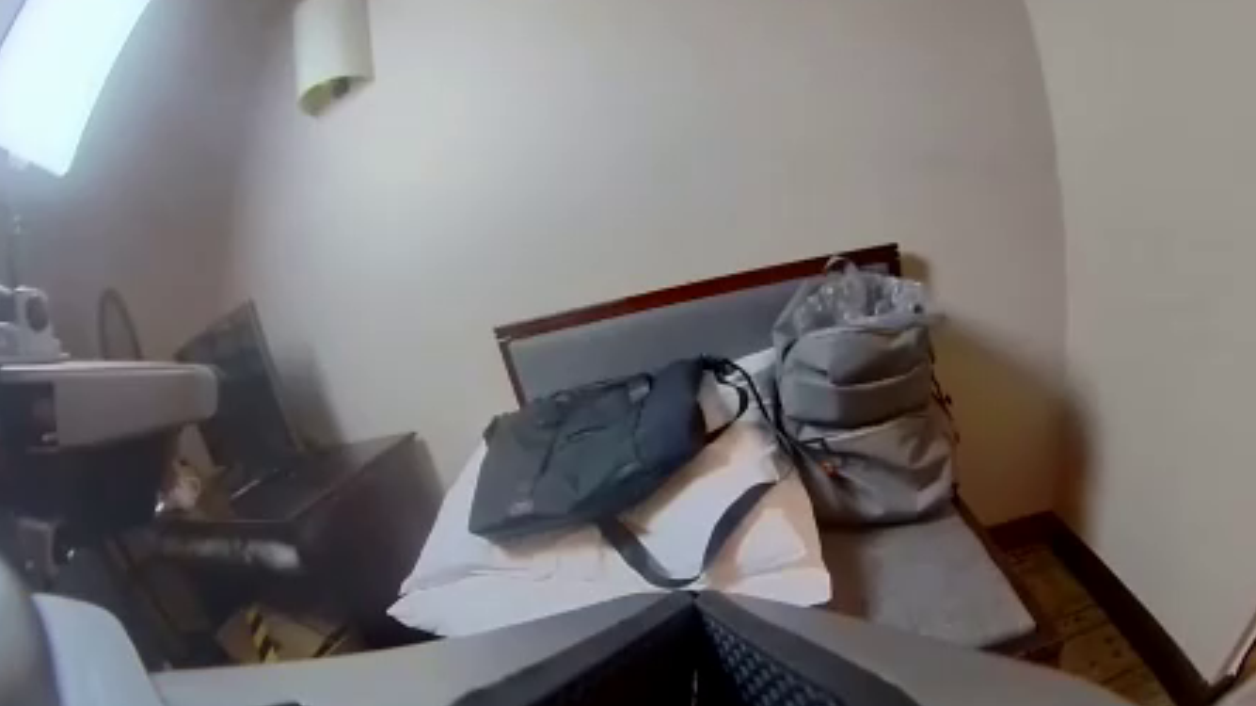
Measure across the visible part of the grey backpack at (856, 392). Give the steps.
True span ≈ 25.4 cm
Endpoints: (776, 409), (933, 377)
Apparent span = √((933 - 776)² + (409 - 377)²) = 160 px
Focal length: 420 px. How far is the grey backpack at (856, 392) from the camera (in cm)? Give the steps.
Depth = focal length · true span / apparent span = 420 · 25.4 / 160 = 66.7 cm
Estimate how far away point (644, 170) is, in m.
0.824
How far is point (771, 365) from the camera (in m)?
0.825
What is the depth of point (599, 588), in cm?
62.0
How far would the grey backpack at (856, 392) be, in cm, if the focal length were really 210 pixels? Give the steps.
Depth = focal length · true span / apparent span = 210 · 25.4 / 160 = 33.3 cm
